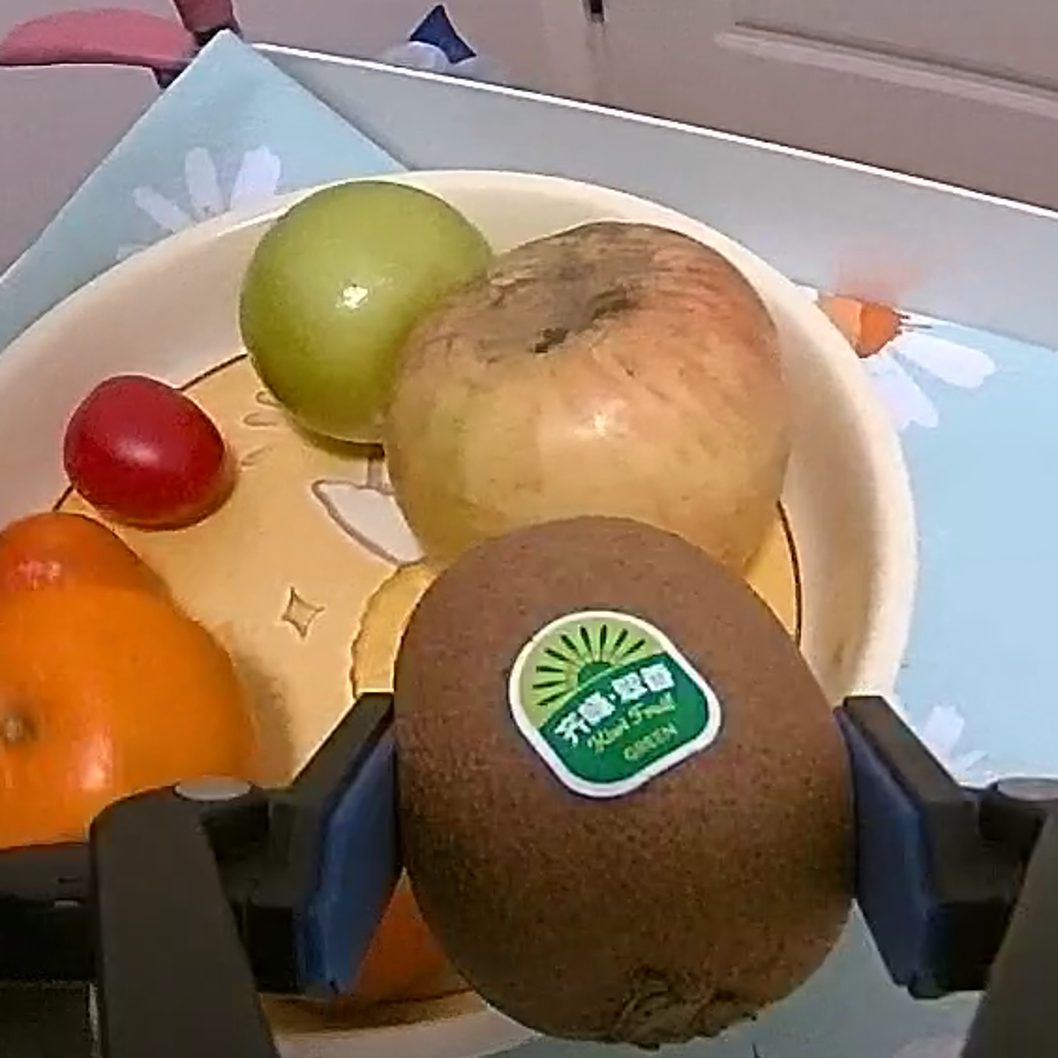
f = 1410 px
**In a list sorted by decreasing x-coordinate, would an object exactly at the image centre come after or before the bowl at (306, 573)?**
before

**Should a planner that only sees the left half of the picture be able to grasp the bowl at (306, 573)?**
yes

